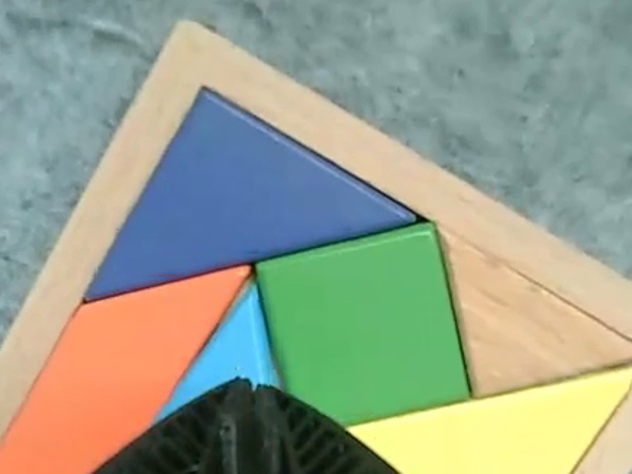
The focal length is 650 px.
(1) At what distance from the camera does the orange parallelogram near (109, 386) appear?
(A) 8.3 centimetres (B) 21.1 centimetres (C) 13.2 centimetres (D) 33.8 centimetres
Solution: C
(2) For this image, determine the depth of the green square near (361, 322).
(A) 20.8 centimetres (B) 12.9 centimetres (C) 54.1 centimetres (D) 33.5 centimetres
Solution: B
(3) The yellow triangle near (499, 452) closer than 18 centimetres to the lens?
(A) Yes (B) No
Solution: A
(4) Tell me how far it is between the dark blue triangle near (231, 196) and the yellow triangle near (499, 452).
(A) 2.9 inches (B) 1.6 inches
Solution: A
